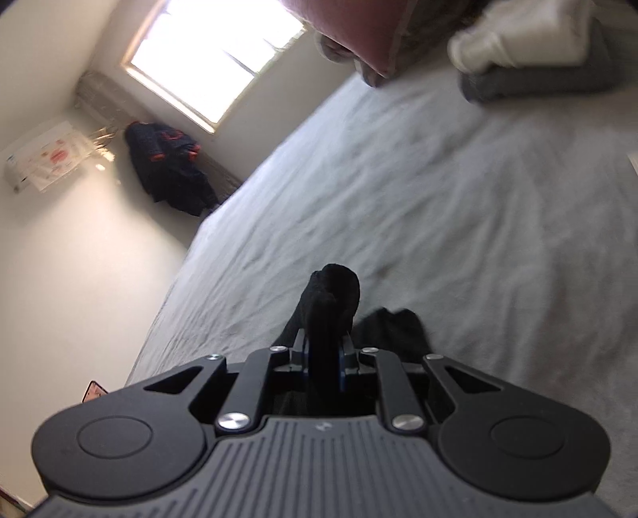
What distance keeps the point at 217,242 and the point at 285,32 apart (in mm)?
2050

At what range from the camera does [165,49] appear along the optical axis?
1947mm

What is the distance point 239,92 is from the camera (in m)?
2.219

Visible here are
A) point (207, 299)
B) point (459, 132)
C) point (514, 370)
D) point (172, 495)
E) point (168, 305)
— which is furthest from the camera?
point (168, 305)

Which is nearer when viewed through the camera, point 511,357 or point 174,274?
point 511,357

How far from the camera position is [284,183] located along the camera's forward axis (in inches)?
32.30

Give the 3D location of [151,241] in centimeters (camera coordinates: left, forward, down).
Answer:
(145.8, 223.8, -19.8)

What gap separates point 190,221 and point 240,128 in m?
0.990

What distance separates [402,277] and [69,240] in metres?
2.429

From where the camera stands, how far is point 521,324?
14.0 centimetres

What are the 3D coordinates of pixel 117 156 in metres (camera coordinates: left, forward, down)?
(2.026, 2.293, -1.074)

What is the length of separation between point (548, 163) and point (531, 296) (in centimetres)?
12.0

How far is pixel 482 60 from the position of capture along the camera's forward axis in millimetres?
225

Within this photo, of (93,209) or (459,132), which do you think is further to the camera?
(93,209)

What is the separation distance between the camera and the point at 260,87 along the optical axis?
85.64 inches

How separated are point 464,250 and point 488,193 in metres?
0.059

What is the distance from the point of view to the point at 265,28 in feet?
6.253

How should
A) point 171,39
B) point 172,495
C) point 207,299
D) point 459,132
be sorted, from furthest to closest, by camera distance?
1. point 171,39
2. point 207,299
3. point 459,132
4. point 172,495

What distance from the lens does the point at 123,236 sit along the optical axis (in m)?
2.047

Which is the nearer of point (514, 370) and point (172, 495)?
point (172, 495)

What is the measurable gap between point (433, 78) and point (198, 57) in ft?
8.534

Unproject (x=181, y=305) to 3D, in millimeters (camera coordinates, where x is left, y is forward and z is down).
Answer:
(520, 1008, 154)

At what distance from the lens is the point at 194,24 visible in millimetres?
1816
